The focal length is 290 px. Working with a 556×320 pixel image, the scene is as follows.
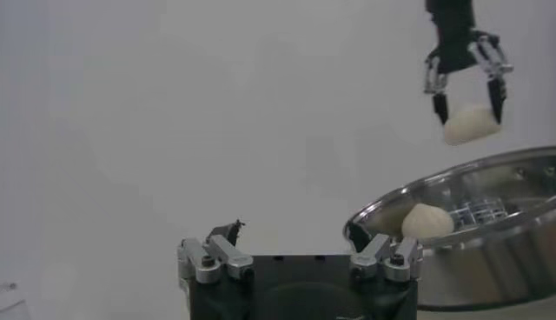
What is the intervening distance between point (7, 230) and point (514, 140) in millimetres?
1170

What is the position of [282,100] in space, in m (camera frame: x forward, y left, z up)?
(0.664, -0.008, 0.140)

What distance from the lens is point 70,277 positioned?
0.611 metres

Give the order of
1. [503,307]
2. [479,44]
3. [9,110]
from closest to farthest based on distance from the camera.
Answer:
[503,307] → [479,44] → [9,110]

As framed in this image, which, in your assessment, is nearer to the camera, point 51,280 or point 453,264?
point 453,264

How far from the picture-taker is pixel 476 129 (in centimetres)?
37.6

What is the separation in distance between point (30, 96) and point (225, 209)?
478mm

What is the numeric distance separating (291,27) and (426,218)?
0.506 meters

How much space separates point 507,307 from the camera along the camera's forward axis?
0.264m

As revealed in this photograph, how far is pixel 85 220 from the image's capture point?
61.4 centimetres

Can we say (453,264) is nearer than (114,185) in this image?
Yes

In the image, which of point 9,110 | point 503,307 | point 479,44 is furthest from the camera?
point 9,110

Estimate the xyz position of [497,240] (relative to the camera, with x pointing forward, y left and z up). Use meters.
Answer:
(0.260, -0.201, -0.073)

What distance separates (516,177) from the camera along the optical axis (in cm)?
41.9

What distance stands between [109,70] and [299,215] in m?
0.533

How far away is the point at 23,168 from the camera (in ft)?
1.963

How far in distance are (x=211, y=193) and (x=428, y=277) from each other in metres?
0.472

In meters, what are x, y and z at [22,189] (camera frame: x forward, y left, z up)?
(0.597, 0.543, -0.059)

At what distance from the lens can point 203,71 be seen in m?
0.647

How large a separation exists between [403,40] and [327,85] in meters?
0.223

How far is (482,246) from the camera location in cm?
26.4

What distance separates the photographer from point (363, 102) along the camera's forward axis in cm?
67.9

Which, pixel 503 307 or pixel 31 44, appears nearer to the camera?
pixel 503 307
